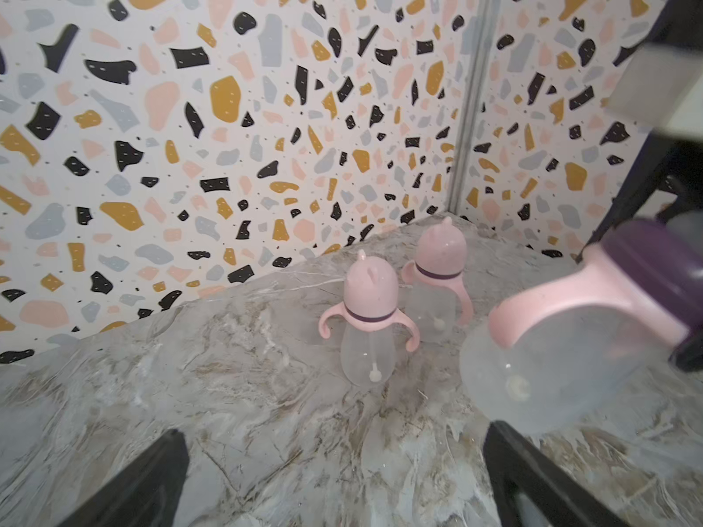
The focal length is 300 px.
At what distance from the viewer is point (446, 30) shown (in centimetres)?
69.5

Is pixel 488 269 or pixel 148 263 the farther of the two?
pixel 488 269

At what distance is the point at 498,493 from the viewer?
8.8 centimetres

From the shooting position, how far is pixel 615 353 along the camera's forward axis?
0.562ft

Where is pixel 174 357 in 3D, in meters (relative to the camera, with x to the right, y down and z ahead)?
(-0.294, 0.145, 0.462)

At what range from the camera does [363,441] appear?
0.365 meters

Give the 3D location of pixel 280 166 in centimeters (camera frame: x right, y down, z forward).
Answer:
(-15.0, -18.7, 60.5)

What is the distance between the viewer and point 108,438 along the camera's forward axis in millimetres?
353

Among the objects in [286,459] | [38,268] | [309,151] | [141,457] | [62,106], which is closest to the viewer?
[141,457]

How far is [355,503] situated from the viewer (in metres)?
0.311

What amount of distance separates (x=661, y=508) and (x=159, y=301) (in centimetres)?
77.1

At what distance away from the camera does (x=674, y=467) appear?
14.01 inches

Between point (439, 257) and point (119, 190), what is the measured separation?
510mm

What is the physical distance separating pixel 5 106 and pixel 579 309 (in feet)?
2.090

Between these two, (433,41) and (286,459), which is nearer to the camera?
(286,459)

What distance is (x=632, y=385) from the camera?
44.4cm

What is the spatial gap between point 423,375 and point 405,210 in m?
0.518

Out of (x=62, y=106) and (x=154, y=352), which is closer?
(x=62, y=106)

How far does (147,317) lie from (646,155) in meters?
0.677

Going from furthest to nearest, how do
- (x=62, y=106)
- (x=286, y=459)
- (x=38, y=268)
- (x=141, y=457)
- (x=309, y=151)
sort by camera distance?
(x=309, y=151), (x=38, y=268), (x=62, y=106), (x=286, y=459), (x=141, y=457)

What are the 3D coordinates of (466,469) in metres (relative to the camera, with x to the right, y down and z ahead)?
(0.132, 0.224, 0.344)

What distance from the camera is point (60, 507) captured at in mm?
292

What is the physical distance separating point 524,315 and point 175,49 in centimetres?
55.5
